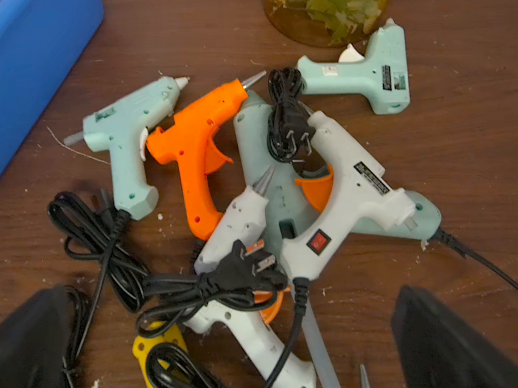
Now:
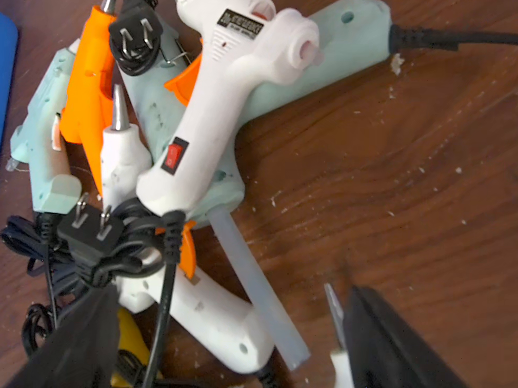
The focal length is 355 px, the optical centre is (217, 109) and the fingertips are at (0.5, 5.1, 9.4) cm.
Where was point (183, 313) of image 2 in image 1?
[259, 349]
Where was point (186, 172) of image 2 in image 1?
[325, 258]
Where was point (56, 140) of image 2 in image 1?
[143, 150]
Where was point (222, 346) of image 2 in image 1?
[284, 384]
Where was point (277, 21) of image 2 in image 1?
[399, 193]
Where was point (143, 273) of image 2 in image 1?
[245, 308]
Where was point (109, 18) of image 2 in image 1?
[244, 94]
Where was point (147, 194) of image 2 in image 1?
[295, 259]
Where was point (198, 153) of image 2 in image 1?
[333, 249]
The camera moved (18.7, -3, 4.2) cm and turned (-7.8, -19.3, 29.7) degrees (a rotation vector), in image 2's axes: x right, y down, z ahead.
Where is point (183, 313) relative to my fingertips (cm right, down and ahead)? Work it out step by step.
Match in image 1: (259, 349)
Lens distortion: small
Without the rotation = (259, 349) rotated by (7.8, 19.3, -29.7) degrees = (494, 230)
Disparity in x = 494 − 183 = 311 px
Pixels from centre = 494 − 217 = 277 px
Depth = (focal length × move right − pixels from centre × move ahead) ÷ disparity = (355 × 18.7 − 277 × 4.2) ÷ 311 = (6638.5 − 1163.4) ÷ 311 = 5475.1 ÷ 311 = 17.6 cm
Right of the camera ≈ -1.7 cm
Down from the camera ≈ 9.5 cm
From the fingertips = (right, down, depth) − fingertips = (-1.7, 9.5, 17.6) − (0.5, 5.1, 9.4) = (-2.2, 4.4, 8.2) cm
Would closing now pinch that exact spot? no
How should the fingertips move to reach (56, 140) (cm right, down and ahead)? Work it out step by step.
Match in image 1: (143, 150)
Lens distortion: small
Without the rotation = (143, 150) rotated by (7.8, 19.3, -29.7) degrees = (276, 103)
Disparity in x = 276 − 56 = 220 px
Pixels from centre = 276 − 217 = 59 px
Depth = (focal length × move right − pixels from centre × move ahead) ÷ disparity = (355 × 18.7 − 59 × 4.2) ÷ 220 = (6638.5 − 247.8) ÷ 220 = 6390.7 ÷ 220 = 29.0 cm
Right of the camera = (x − centre x) × depth ÷ focal length = (56 − 217) × 29.0 ÷ 355 = -13.2 cm
Down from the camera = (y − centre y) × depth ÷ focal length = (140 − 109) × 29.0 ÷ 355 = 2.5 cm
From the fingertips = (right, down, depth) − fingertips = (-13.2, 2.5, 29.0) − (0.5, 5.1, 9.4) = (-13.7, -2.6, 19.6) cm
Would closing now pinch that exact spot? no
